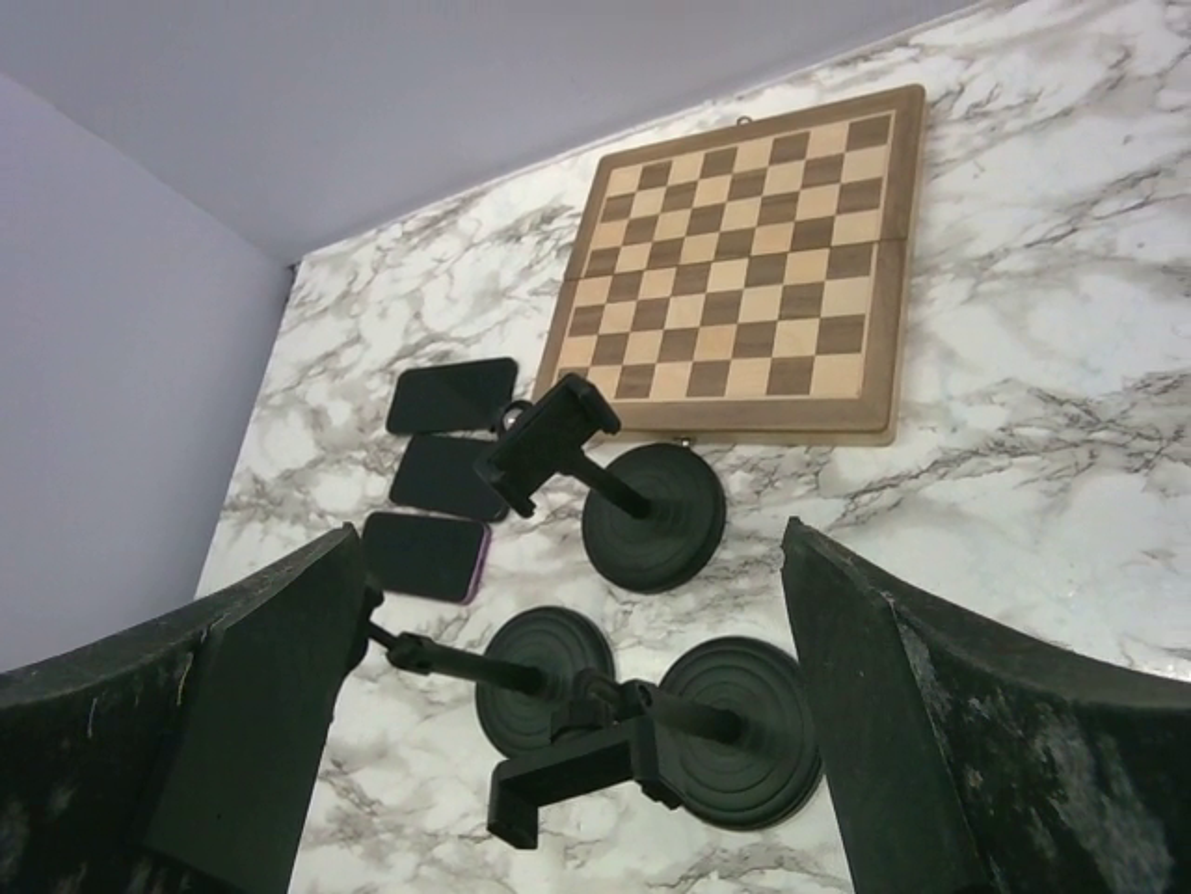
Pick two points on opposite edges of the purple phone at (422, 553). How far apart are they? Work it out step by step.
Physical size ≈ 7.0 cm
Edges: (416, 595), (429, 516)
Size in the image = √((429 - 416)² + (595 - 516)²) = 80 px
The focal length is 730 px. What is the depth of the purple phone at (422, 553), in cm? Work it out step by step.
Depth = focal length · physical size / size in the image = 730 · 7.0 / 80 = 63.9 cm
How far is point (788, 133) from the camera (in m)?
0.592
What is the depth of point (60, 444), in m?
0.742
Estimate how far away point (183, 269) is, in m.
0.880
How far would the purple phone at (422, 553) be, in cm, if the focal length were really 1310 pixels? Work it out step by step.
Depth = focal length · physical size / size in the image = 1310 · 7.0 / 80 = 114.6 cm
